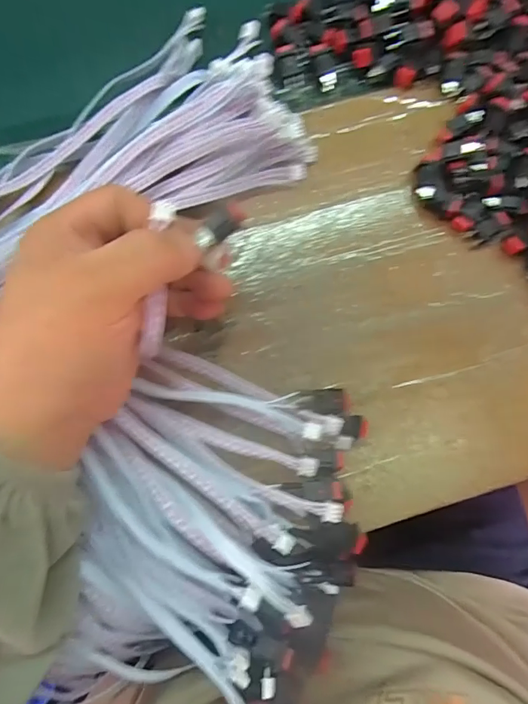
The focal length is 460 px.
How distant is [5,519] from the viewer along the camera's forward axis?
188mm

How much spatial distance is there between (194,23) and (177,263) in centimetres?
20.0

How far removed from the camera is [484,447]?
0.27m

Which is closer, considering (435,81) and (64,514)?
(64,514)

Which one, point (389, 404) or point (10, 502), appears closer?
point (10, 502)

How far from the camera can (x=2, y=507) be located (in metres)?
0.19

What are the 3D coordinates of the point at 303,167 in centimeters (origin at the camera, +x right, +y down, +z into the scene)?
(2.4, -11.5, 28.5)

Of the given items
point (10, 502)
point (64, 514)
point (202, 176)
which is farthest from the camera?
point (202, 176)

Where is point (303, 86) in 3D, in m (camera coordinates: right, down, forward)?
(0.026, -0.176, 0.303)

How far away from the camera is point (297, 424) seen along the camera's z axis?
25.0 centimetres

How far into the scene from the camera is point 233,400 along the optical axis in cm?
26.0

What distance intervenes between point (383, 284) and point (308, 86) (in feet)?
0.47

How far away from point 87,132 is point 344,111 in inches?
6.43

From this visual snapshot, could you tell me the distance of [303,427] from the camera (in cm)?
24.9

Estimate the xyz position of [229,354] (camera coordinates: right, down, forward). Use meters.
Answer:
(-0.021, 0.001, 0.274)

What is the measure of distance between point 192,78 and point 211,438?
21.8 cm

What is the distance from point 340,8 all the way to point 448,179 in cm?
13.4

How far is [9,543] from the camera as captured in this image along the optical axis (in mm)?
189

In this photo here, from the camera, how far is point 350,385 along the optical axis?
0.903 feet

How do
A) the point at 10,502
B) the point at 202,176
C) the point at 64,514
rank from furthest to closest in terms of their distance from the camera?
the point at 202,176, the point at 64,514, the point at 10,502

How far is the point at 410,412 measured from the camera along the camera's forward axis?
277 millimetres

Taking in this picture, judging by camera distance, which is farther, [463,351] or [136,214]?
[463,351]

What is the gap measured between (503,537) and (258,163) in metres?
0.37
